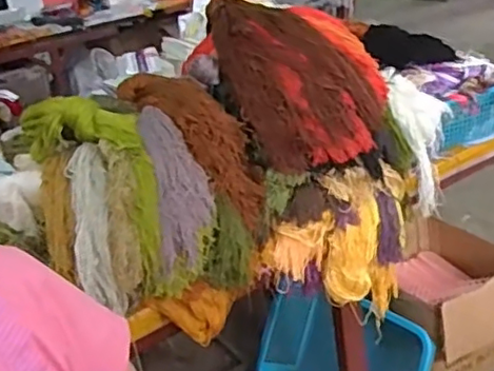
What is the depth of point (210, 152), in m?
0.954
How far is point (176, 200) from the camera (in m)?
0.872
